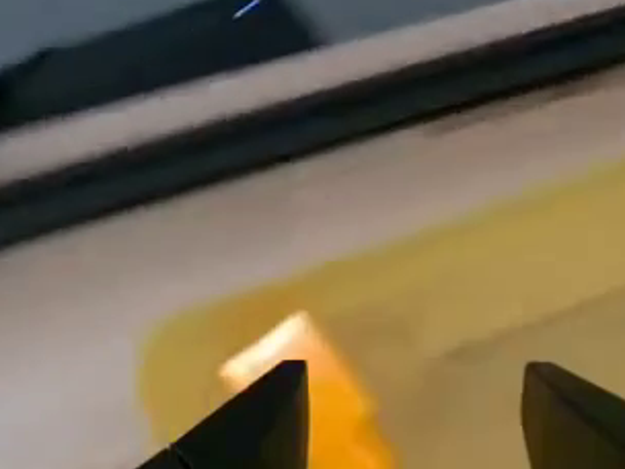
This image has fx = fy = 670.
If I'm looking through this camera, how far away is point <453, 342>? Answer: Somewhere near 26.3 centimeters.
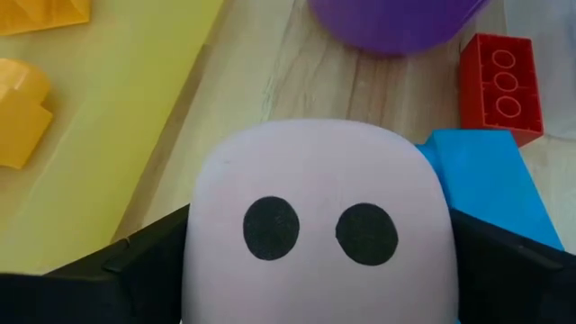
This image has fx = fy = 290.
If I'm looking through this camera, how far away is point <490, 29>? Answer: Somewhere near 16.4 centimeters.
